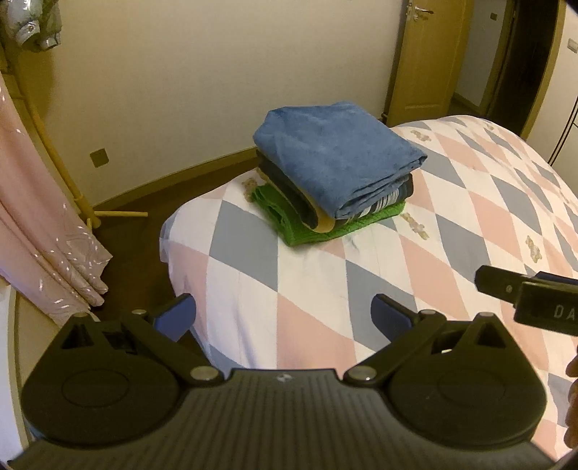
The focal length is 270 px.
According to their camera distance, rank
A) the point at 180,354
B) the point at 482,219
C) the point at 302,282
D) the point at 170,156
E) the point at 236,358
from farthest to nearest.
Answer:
the point at 170,156
the point at 482,219
the point at 302,282
the point at 236,358
the point at 180,354

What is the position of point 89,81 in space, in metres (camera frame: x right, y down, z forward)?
(-0.863, -0.682, 0.821)

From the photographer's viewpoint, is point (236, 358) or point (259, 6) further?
point (259, 6)

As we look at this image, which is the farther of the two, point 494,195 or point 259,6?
point 259,6

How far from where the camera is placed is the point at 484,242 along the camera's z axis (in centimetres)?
48.5

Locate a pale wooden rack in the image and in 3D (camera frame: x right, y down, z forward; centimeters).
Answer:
(68, 181), at (-94.9, -23.5, 89.7)

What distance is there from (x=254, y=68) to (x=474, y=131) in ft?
3.554

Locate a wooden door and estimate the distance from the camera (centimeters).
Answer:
(430, 53), 142.9 centimeters

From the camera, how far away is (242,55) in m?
1.121

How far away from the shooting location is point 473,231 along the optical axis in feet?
1.649

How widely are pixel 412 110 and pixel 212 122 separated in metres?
1.560

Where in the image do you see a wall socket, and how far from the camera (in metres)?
(99, 157), 1.123 metres

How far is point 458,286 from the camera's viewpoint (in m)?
0.427

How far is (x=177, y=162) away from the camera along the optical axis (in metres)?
1.414

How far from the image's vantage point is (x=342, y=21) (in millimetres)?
1155

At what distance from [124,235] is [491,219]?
152.6cm

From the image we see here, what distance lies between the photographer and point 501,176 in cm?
58.6

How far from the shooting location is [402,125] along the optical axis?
78.6cm

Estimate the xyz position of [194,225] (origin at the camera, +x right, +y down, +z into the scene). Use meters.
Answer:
(-0.172, -0.019, 0.504)

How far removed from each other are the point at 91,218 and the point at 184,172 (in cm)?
60.1
